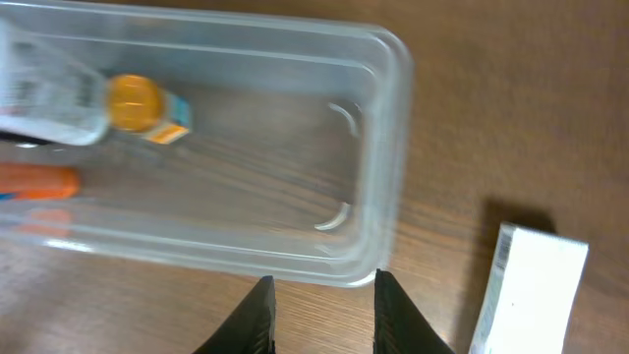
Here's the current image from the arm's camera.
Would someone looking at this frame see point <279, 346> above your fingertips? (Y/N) N
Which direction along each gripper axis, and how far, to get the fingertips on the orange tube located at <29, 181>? Left by 20.7 centimetres; down by 2.8 centimetres; forward by 13.5 centimetres
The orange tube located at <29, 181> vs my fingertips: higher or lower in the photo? Higher
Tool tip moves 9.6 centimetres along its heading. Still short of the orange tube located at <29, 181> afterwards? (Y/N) Y
